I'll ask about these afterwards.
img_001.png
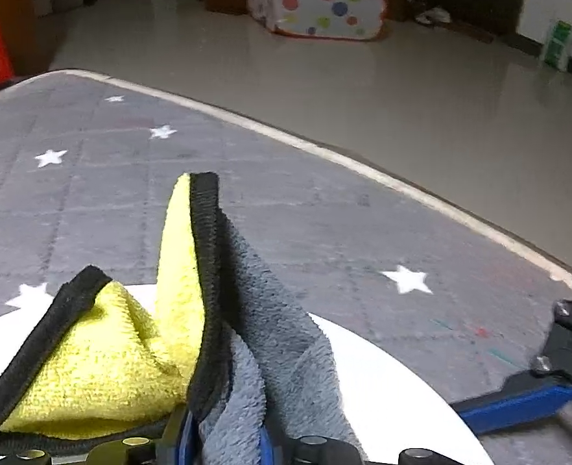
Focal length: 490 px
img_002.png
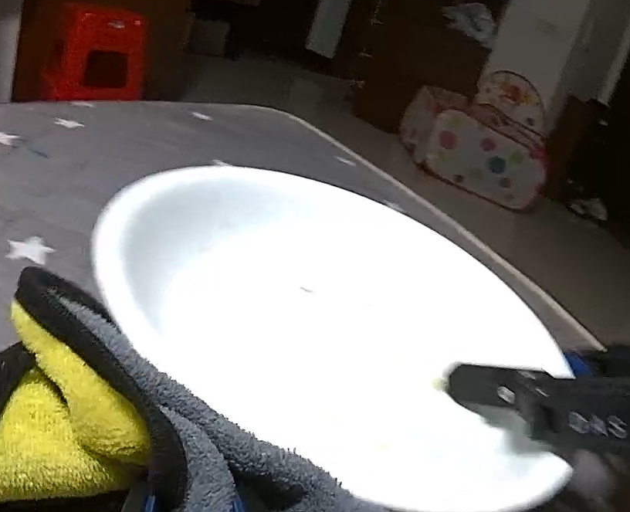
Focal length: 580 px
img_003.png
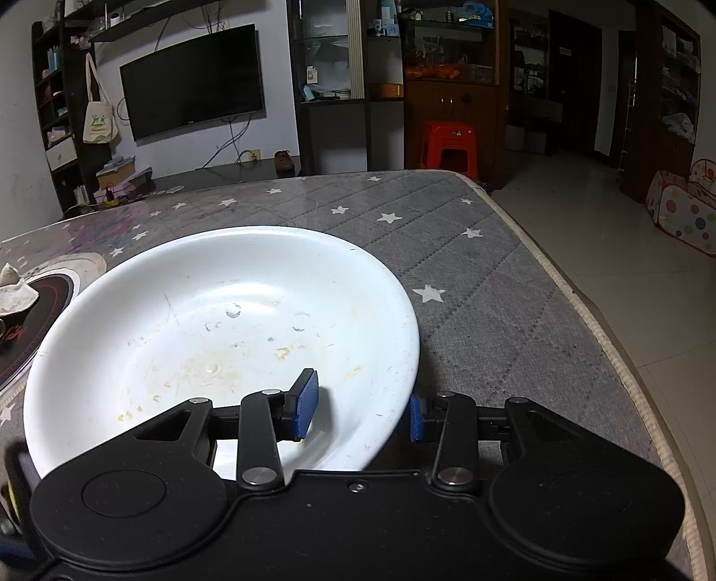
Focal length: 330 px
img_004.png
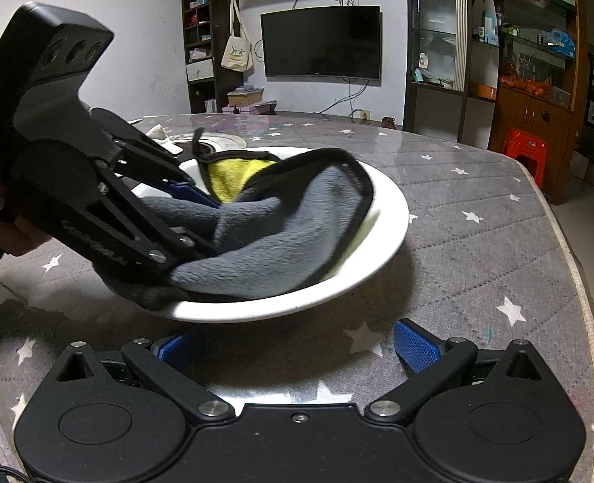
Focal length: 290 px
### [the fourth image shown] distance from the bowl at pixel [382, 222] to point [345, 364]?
3.6 inches.

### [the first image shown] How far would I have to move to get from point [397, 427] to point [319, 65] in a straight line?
105.6 inches.

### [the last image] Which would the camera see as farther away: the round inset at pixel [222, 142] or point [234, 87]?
Point [234, 87].

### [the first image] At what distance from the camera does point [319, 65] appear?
103.6 inches.

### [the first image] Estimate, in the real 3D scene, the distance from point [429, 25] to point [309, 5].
66.1 inches.

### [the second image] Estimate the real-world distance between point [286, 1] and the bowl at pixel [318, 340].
199.6 inches.

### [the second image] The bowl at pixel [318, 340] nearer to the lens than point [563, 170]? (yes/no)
Yes.

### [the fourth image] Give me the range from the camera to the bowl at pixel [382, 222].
7.2 inches.

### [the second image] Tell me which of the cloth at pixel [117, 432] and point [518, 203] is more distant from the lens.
Point [518, 203].

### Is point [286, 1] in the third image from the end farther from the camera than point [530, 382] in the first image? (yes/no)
Yes.

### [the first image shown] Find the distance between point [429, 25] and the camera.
157.5 inches.

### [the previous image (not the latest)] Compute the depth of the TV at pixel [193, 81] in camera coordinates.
67.3 inches.

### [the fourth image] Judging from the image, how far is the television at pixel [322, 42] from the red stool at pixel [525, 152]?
69.4 inches.

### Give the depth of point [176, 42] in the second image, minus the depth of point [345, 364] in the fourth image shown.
88.4 inches.

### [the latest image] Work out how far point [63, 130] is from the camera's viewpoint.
4.2 inches.

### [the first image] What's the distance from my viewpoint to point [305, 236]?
11.0 inches.

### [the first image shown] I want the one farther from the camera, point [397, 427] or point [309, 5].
Point [309, 5].

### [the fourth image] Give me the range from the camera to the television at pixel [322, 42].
78.8 inches.

